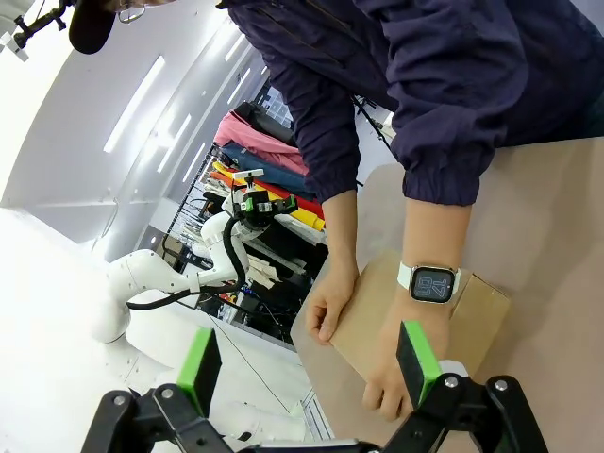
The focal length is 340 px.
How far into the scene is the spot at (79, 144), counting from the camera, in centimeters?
233
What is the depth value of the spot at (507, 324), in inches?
14
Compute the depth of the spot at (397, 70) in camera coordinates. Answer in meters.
0.30
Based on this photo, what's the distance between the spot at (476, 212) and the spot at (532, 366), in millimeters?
285
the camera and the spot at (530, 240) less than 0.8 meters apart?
yes
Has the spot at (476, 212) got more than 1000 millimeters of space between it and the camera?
no
